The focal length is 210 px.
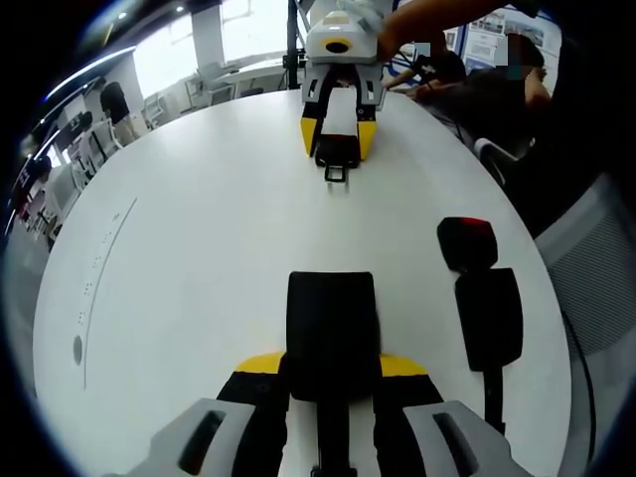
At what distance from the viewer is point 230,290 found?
0.150 m

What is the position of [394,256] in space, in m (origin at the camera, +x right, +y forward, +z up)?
(0.053, 0.165, -0.001)

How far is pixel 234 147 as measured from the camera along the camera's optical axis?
0.272m

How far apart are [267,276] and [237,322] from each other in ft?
0.139

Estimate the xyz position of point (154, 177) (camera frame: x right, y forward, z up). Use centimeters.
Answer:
(-30.1, 25.4, 13.5)

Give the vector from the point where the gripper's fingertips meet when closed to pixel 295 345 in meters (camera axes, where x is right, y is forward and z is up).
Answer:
(-0.020, -0.018, 0.013)

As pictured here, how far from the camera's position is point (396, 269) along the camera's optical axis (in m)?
0.158

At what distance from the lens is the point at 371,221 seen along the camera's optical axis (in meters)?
0.185

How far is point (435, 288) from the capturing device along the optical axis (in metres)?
0.149

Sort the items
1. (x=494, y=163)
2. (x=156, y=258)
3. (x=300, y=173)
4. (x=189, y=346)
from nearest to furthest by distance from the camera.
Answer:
(x=189, y=346) < (x=156, y=258) < (x=300, y=173) < (x=494, y=163)

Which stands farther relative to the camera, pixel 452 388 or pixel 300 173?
pixel 300 173

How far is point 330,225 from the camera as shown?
0.599ft

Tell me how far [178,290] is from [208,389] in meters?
0.088

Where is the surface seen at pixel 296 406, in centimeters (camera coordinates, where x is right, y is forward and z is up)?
(-2.0, 10.7, -9.6)

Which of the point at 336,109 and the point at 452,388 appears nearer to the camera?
the point at 452,388

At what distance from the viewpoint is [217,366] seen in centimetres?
11.8

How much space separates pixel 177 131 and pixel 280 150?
0.391 meters

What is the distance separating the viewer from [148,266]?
0.527 ft

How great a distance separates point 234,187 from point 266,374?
20.5cm

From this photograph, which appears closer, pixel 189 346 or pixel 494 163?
pixel 189 346

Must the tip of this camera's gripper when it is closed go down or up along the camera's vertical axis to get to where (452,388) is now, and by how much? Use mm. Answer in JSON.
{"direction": "down", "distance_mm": 35}

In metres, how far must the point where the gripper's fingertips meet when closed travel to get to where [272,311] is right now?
0.053

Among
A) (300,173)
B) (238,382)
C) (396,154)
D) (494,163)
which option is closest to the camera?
(238,382)

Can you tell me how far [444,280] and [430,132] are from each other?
0.305m

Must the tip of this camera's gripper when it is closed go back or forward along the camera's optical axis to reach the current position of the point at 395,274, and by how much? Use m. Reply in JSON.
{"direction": "forward", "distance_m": 0.041}

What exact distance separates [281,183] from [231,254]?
0.319 feet

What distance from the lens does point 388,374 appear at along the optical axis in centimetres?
8.1
